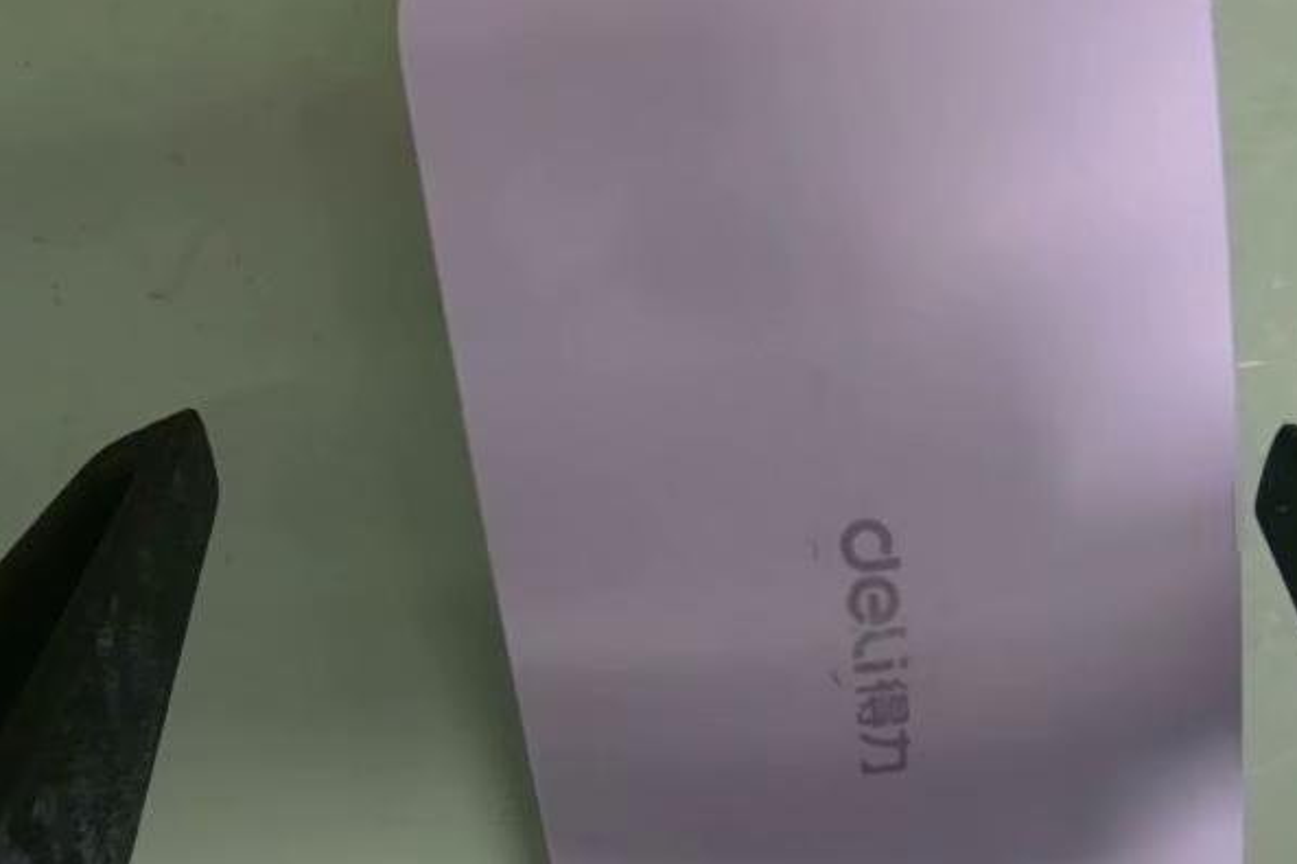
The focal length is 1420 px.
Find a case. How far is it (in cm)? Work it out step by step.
Position in the image: (825, 458)
Endpoints: (488, 546), (1236, 418)
Span in the image = √((1236 − 488)² + (546 − 418)²) = 759 px
True span ≈ 6.0 cm
Distance = focal length × true span ÷ span in the image = 1420 × 6.0 ÷ 759 = 11.2 cm
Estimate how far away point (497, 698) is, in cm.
15.3
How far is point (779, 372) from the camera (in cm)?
10.9
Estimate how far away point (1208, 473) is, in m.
0.112
